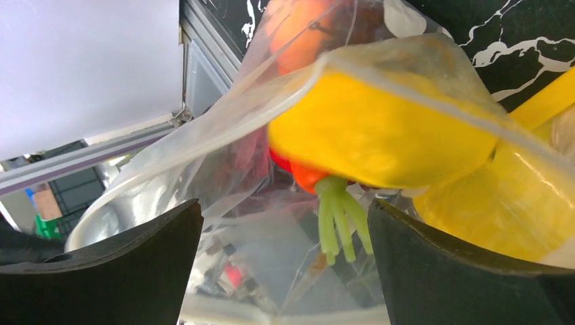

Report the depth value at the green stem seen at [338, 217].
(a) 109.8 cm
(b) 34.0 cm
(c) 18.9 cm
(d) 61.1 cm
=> c
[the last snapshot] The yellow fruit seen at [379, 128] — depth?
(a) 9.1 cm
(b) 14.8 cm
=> b
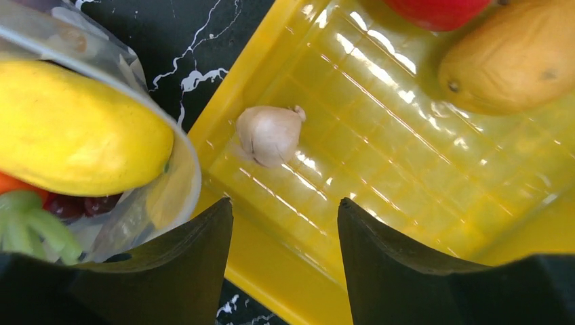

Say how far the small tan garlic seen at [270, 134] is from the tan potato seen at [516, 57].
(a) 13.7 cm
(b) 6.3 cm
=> a
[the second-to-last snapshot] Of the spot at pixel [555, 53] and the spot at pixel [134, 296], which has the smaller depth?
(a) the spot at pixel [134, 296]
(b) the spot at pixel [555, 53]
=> a
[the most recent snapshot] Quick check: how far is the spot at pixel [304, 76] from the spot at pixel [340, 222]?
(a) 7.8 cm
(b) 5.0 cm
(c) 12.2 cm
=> c
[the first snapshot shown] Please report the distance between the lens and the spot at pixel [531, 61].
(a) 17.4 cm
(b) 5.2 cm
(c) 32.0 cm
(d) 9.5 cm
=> a
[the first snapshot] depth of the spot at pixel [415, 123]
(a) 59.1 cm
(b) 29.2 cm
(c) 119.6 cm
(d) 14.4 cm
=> d
